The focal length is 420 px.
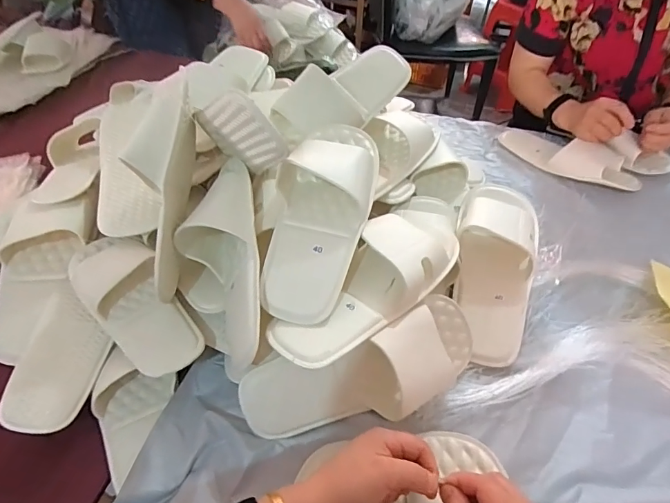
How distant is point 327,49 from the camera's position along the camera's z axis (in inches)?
47.32

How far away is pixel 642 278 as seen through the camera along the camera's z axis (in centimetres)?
61.6

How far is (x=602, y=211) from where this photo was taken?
0.73 m

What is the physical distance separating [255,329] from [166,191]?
0.625ft

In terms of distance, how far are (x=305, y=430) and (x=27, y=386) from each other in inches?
11.82

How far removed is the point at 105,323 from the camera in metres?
0.50

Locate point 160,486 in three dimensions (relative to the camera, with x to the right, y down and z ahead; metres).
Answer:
(-0.178, 0.239, 0.431)

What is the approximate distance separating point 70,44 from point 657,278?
142.3 centimetres

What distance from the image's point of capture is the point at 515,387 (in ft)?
1.65

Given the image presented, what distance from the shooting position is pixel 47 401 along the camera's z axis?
449mm

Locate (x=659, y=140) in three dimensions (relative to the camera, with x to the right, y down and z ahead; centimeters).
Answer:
(57.1, -19.5, 74.4)

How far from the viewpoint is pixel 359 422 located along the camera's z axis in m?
0.47

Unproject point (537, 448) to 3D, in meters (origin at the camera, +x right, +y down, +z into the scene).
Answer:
(0.223, 0.216, 0.465)

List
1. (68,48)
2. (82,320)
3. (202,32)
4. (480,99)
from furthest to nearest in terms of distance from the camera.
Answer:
(480,99) > (202,32) > (68,48) > (82,320)

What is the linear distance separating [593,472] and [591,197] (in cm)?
48.7

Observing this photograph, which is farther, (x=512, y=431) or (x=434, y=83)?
(x=434, y=83)

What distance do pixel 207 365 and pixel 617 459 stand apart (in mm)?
475

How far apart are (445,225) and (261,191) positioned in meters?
0.26

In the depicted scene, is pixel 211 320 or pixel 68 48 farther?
pixel 68 48

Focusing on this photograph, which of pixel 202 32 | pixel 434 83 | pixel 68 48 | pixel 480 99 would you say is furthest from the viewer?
pixel 434 83

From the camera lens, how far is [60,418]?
44.6 cm

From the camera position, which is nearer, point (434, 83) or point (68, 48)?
point (68, 48)

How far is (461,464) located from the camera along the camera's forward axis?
1.435ft
